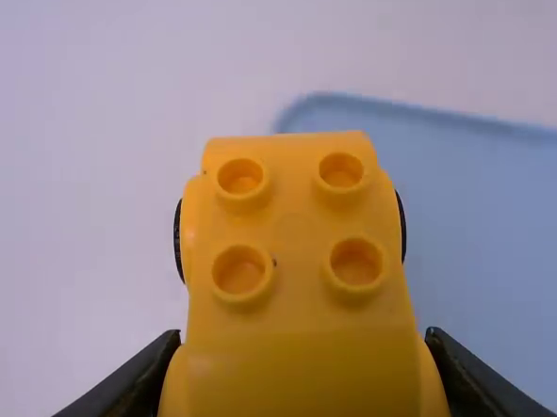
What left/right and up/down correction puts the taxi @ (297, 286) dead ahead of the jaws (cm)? left 0.2 cm / up 3.0 cm
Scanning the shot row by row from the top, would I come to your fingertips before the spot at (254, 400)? yes
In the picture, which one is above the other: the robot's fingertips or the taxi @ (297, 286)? the taxi @ (297, 286)
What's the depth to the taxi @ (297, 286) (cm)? approx. 7.0 cm
